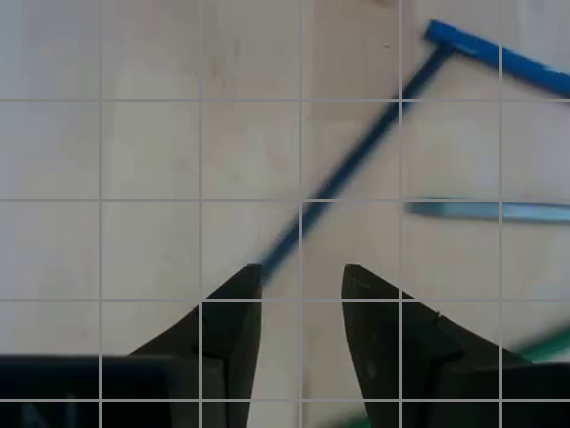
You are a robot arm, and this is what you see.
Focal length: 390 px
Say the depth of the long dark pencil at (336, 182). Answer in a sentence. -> From where the picture was taken, the long dark pencil at (336, 182) is about 17.4 cm away.
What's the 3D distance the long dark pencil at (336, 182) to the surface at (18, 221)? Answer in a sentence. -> distance from the long dark pencil at (336, 182) to the surface at (18, 221) is roughly 15.1 cm
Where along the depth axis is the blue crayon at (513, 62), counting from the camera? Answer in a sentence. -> The distance from the camera to the blue crayon at (513, 62) is 17.6 cm.
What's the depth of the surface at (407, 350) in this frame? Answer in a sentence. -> The distance from the camera to the surface at (407, 350) is 6.6 cm.
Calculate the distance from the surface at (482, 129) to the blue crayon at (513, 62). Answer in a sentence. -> The direct distance between the surface at (482, 129) and the blue crayon at (513, 62) works out to 3.4 cm.
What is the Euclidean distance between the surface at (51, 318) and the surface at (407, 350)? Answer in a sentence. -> From the surface at (51, 318) to the surface at (407, 350) it is 16.7 cm.
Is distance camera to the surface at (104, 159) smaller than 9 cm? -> No
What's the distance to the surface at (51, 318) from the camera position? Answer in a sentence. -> In this image, the depth of the surface at (51, 318) is roughly 17.0 cm.
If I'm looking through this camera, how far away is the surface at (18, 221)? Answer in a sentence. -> Looking through the camera, the surface at (18, 221) is about 17.7 cm away.
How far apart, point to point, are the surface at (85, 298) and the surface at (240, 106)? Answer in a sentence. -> The surface at (85, 298) and the surface at (240, 106) are 11.4 cm apart.
